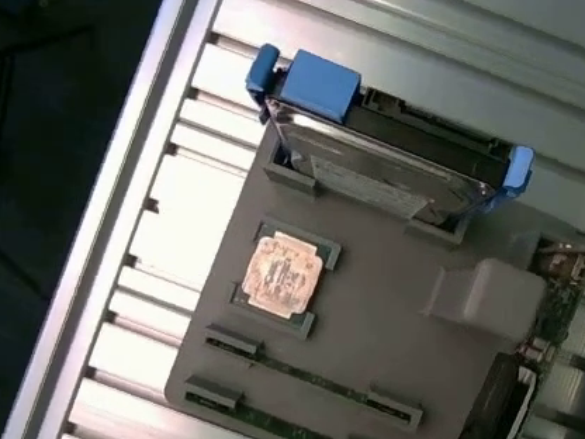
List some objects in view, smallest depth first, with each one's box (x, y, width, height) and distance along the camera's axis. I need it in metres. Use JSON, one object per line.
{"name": "hard drive", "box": [248, 45, 285, 183], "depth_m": 0.220}
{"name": "computer processor chip", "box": [242, 232, 81, 87], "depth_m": 0.349}

